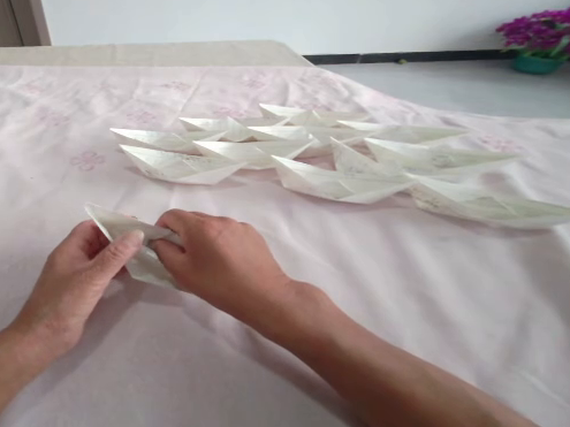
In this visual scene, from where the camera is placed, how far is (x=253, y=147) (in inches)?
18.32

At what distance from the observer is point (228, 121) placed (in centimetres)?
50.7

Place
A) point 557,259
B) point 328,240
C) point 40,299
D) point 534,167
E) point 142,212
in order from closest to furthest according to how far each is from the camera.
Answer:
point 40,299 < point 142,212 < point 328,240 < point 557,259 < point 534,167

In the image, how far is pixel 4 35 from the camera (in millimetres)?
1296

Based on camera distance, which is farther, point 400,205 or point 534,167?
point 534,167

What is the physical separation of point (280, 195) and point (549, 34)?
2194 millimetres

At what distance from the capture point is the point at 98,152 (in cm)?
44.8

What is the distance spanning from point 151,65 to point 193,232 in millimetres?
624

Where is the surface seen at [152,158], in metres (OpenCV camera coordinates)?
(-0.153, -0.082, 0.419)

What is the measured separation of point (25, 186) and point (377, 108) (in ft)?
1.913

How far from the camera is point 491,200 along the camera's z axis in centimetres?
47.7

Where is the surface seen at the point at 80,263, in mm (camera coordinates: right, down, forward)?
(-151, 58, 263)

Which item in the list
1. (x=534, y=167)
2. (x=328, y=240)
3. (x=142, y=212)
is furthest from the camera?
(x=534, y=167)

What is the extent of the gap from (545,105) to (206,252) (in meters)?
2.735

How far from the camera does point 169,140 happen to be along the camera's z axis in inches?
17.45

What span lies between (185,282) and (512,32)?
252.6 centimetres

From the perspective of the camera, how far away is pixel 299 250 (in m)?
0.416

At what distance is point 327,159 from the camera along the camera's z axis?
0.549 meters

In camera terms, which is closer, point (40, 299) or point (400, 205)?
point (40, 299)

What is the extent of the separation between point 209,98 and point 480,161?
15.27 inches

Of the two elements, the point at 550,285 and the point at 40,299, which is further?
the point at 550,285

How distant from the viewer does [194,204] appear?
424mm

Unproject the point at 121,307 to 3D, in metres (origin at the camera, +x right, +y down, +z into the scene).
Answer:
(-0.139, 0.112, 0.319)
